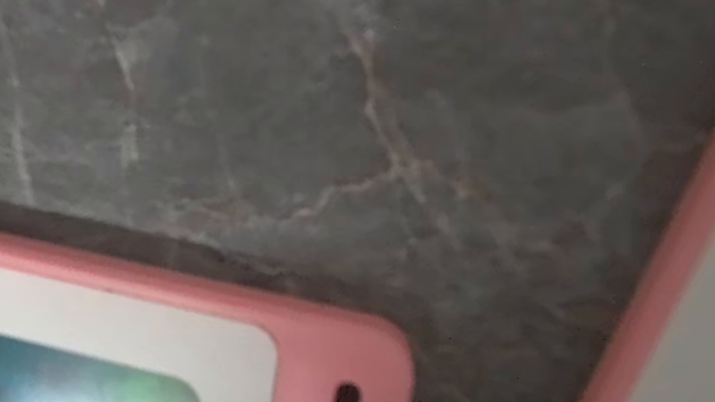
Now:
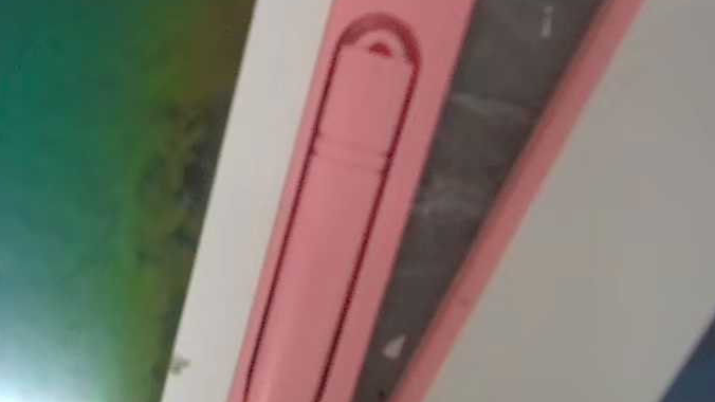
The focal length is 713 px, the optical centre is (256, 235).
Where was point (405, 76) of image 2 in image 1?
out of view
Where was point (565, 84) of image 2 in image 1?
out of view
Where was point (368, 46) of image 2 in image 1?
out of view
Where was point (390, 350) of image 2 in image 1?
out of view
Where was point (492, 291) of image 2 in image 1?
out of view
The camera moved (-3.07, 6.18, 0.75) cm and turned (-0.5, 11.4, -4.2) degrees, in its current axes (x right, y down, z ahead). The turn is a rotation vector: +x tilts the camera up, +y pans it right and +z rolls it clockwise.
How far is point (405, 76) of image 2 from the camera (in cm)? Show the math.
Match in image 1: out of view, so can't triangulate
Depth ≈ 8.4 cm
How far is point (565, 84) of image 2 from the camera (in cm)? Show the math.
Match in image 1: out of view, so can't triangulate
Depth ≈ 8.3 cm
